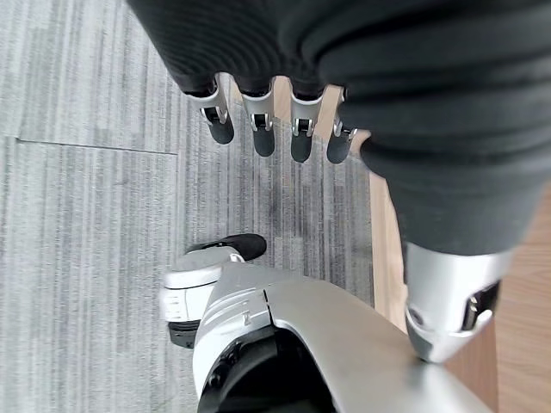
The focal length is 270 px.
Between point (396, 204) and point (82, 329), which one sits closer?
point (396, 204)

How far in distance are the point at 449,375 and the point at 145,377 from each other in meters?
0.640

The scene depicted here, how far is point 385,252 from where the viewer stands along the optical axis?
0.696 m

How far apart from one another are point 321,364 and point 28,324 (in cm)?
65.9

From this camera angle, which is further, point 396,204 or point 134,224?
point 134,224

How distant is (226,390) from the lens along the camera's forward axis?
118mm

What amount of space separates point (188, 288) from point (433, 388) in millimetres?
279

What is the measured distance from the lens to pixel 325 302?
0.144 m

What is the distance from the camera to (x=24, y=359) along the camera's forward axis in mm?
500

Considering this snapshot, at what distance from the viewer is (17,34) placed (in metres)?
0.542

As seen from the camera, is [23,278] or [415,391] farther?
[23,278]

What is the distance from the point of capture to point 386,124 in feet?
0.200

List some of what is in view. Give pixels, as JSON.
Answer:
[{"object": "carpet floor", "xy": [86, 215]}]

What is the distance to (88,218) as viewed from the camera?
1.809ft

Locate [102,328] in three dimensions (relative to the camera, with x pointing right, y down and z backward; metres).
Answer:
(-0.365, 0.216, -0.543)

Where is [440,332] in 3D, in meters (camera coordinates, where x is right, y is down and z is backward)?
(0.048, 0.034, -0.082)

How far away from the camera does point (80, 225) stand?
546 millimetres

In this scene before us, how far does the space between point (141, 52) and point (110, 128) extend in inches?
7.51
